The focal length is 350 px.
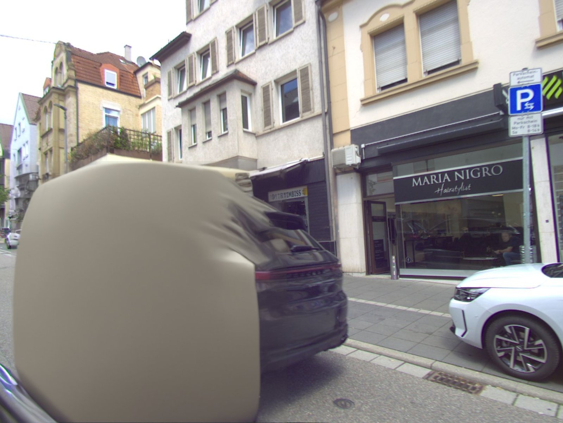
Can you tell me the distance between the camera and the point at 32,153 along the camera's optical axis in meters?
34.6

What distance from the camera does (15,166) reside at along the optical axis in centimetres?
3887

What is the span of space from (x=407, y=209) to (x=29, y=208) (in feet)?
117

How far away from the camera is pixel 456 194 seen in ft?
26.3

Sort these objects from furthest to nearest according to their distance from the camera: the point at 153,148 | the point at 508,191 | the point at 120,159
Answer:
the point at 153,148, the point at 120,159, the point at 508,191

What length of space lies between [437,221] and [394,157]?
39.7 ft

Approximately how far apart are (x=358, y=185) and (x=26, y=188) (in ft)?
122

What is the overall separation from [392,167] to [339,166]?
144cm

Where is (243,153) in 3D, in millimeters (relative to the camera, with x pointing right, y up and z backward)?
(-1289, 1924, -12148)

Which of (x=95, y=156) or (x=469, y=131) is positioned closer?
(x=469, y=131)

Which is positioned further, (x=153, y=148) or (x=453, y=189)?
(x=153, y=148)

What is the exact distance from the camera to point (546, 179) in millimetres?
6838

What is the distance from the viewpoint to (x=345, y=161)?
9617mm

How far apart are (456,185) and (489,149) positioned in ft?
3.89

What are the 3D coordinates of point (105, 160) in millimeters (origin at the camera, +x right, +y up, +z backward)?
(-10697, 3034, -21809)

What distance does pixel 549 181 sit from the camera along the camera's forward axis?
6829 mm

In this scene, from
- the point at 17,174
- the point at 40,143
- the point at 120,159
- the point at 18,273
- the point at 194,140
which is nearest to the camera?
the point at 18,273

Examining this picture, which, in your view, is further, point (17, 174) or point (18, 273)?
point (17, 174)

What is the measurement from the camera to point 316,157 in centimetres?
1073

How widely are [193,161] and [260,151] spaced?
2975mm

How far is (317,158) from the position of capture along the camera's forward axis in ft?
34.9

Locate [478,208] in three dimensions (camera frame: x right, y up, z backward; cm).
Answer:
(929, 14, -1622)

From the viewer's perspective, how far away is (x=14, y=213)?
127 feet
